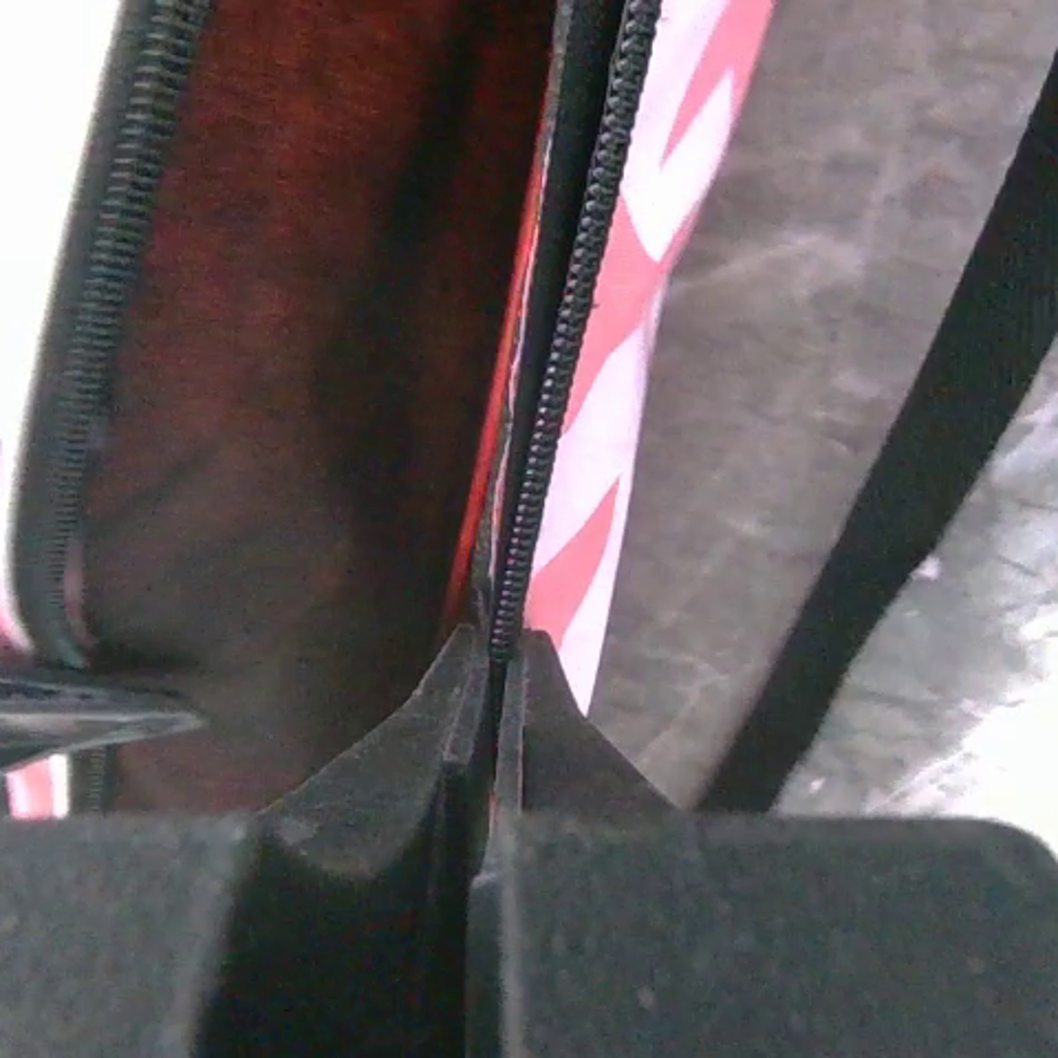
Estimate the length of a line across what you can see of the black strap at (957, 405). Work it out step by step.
Physical span ~ 2.1 cm
Endpoints: (915, 386), (1006, 429)
Span in the image = sqrt((1006 - 915)**2 + (429 - 386)**2) = 101 px
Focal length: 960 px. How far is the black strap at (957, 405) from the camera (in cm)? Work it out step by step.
Depth = focal length * physical span / span in the image = 960 * 2.1 / 101 = 20.0 cm
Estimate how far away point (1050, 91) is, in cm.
18.2
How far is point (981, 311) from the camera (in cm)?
19.4
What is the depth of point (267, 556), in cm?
17.2
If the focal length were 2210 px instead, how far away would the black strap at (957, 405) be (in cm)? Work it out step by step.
Depth = focal length * physical span / span in the image = 2210 * 2.1 / 101 = 46.0 cm
